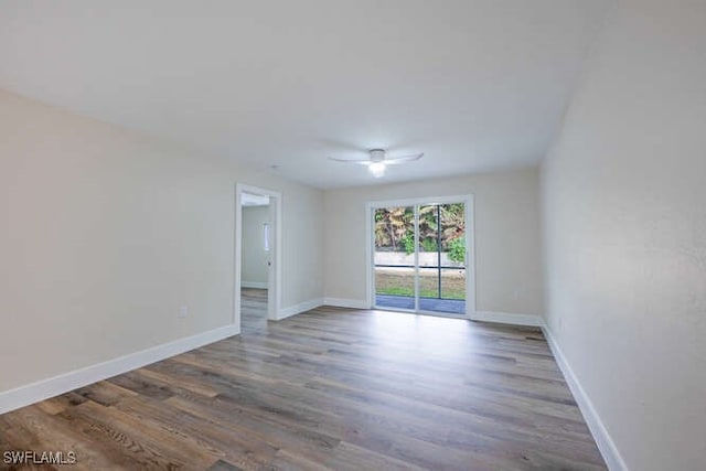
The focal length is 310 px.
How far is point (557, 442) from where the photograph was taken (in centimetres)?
193

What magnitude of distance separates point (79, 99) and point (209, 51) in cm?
147

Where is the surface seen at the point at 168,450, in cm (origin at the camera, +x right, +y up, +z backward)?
(-113, -131, -188)

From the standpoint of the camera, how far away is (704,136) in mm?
872

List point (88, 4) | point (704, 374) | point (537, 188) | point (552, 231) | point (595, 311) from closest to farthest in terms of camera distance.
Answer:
1. point (704, 374)
2. point (88, 4)
3. point (595, 311)
4. point (552, 231)
5. point (537, 188)

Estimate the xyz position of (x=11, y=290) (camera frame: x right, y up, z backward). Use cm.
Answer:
(-260, -42, -235)

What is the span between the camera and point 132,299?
3137mm

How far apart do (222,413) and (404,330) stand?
2765 mm

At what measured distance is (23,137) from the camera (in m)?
2.41

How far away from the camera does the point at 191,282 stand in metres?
3.74

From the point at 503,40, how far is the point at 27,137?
3.52 metres

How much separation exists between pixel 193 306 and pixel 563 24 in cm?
423

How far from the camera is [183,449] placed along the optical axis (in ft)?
6.19

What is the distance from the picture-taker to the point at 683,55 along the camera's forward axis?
962mm

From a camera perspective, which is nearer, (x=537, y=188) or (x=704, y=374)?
(x=704, y=374)

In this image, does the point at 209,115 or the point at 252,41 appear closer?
the point at 252,41

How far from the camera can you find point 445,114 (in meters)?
2.77

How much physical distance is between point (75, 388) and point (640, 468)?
388 cm

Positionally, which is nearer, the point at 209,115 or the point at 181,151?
the point at 209,115

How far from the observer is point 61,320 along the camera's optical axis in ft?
8.57

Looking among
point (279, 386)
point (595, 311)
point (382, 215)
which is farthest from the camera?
point (382, 215)

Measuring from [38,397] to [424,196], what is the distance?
523 centimetres

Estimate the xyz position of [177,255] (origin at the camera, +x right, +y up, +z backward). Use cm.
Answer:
(-204, -23, -357)
